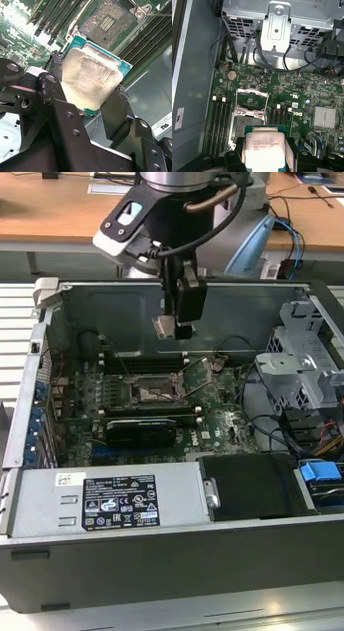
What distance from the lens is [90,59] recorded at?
0.138 meters

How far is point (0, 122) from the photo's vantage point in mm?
265

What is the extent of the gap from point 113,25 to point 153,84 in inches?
3.77

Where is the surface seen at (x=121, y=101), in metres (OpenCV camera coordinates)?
(0.023, 0.010, 0.138)

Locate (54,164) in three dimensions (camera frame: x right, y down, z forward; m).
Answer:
(-0.011, 0.026, 0.068)

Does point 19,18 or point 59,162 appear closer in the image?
point 59,162

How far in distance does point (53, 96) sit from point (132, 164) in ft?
0.150

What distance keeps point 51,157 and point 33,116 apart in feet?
0.135

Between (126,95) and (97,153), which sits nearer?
(97,153)

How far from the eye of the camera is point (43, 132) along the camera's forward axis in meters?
0.091

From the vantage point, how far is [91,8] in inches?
10.60

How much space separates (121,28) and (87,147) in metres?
0.237

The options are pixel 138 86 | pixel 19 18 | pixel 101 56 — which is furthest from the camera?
pixel 138 86

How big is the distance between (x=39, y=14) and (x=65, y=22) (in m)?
0.036

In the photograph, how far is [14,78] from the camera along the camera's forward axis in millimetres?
96

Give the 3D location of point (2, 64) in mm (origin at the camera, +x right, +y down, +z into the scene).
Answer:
(-40, -10, 99)

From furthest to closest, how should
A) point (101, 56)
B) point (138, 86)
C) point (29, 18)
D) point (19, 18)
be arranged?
1. point (138, 86)
2. point (19, 18)
3. point (29, 18)
4. point (101, 56)

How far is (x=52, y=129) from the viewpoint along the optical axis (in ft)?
0.266

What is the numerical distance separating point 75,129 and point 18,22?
0.238 m

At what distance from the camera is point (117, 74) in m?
0.145

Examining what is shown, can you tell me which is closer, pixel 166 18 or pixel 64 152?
pixel 64 152

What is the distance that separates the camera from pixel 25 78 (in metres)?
0.109

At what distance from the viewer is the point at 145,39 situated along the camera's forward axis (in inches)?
11.62
